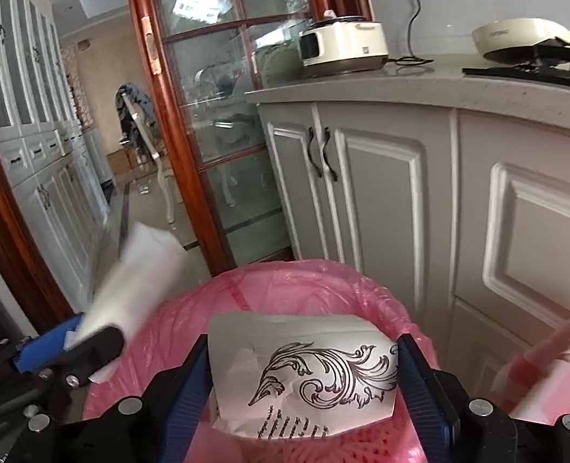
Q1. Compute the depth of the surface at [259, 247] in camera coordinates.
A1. Measured from the camera, the surface at [259, 247] is 144.0 centimeters away.

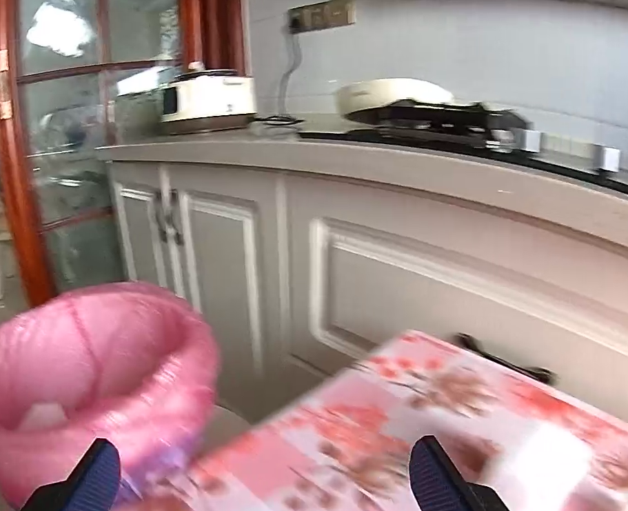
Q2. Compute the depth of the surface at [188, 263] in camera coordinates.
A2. Measured from the camera, the surface at [188, 263] is 93.1 centimeters away.

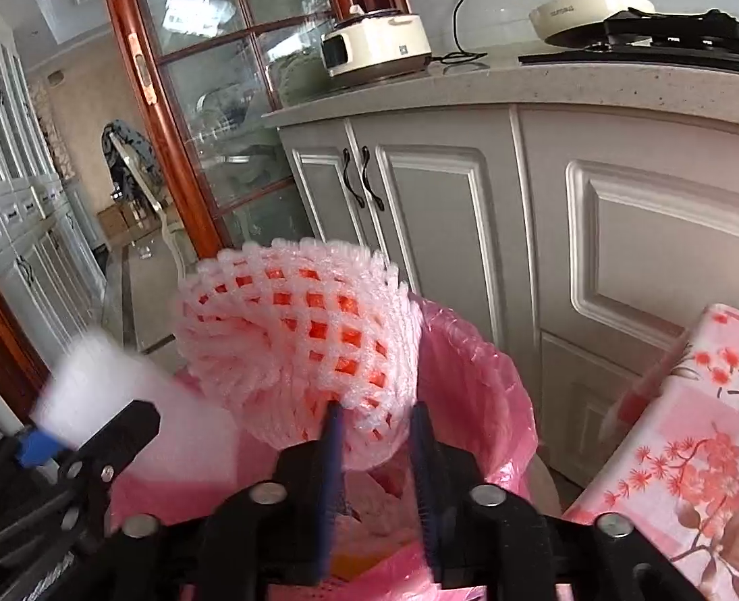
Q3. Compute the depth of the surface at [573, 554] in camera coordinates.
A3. Measured from the camera, the surface at [573, 554] is 6.7 centimeters away.

